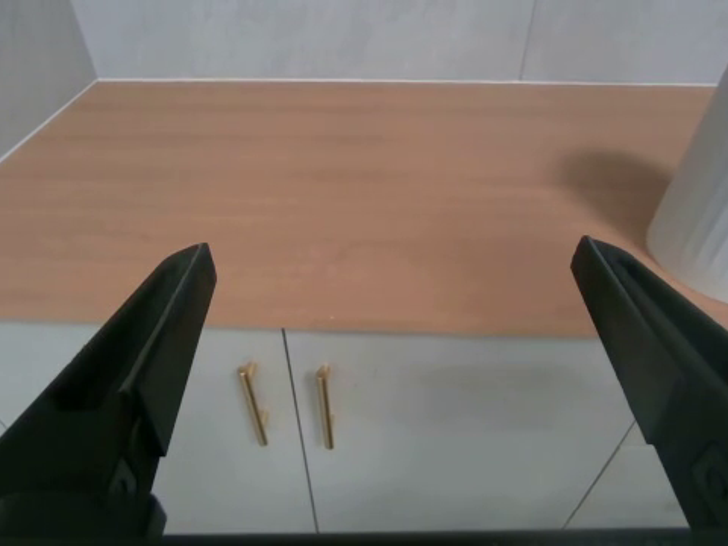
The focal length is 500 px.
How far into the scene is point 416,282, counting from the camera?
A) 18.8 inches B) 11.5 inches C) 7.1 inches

A)

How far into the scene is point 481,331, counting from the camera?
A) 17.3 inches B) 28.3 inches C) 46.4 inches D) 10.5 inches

A)

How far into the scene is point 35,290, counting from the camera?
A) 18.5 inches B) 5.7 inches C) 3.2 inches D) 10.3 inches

A)

